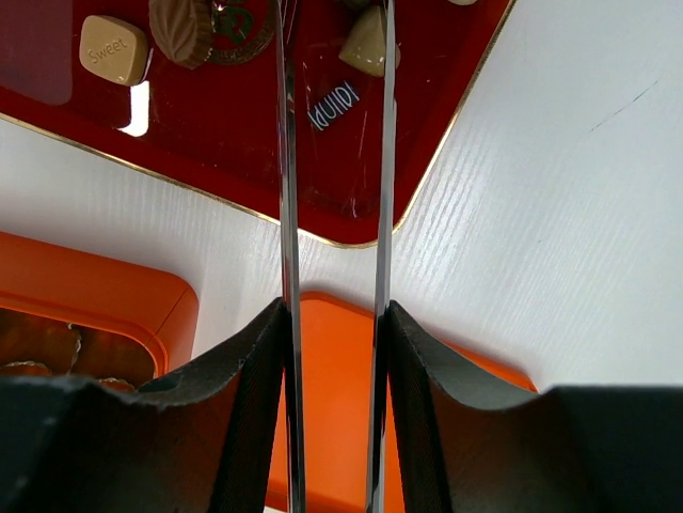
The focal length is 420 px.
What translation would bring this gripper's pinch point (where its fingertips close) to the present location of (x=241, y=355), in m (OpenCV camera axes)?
(-0.019, 0.004, -0.058)

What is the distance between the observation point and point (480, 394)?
6.7 cm

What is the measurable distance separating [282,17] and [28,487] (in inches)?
8.00

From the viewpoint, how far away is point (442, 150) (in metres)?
0.217

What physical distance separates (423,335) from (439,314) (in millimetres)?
157

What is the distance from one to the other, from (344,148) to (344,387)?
0.516 feet

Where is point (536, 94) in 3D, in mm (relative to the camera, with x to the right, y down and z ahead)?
(96, -80, 207)

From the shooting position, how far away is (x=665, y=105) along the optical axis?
0.209 m

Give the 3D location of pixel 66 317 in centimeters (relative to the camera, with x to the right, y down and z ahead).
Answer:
(-12.6, 2.8, 18.9)

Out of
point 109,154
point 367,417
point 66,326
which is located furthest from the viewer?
point 367,417

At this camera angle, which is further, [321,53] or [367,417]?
[367,417]

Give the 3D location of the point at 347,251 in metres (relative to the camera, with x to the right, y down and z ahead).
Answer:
(0.002, -0.003, 0.241)

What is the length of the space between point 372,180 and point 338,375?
0.132 m

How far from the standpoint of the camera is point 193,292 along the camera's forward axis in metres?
0.248

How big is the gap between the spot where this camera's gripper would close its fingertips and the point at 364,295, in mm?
105

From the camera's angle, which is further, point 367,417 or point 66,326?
point 367,417

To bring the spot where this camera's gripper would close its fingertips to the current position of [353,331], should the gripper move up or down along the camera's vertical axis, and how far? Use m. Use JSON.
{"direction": "down", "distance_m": 0.029}

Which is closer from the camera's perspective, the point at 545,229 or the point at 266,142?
the point at 266,142

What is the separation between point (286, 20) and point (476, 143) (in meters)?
0.111

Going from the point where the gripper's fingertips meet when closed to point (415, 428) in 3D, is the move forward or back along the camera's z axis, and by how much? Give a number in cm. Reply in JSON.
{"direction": "back", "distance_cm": 6.9}

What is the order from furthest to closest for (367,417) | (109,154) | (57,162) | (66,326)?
1. (367,417)
2. (66,326)
3. (57,162)
4. (109,154)

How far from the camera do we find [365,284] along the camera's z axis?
250 millimetres

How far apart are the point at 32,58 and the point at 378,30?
6.41 inches

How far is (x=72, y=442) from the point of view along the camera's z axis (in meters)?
0.034

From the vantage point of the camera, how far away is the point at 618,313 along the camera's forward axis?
260mm

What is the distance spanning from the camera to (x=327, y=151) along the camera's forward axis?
0.710 ft

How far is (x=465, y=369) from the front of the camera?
0.085 m
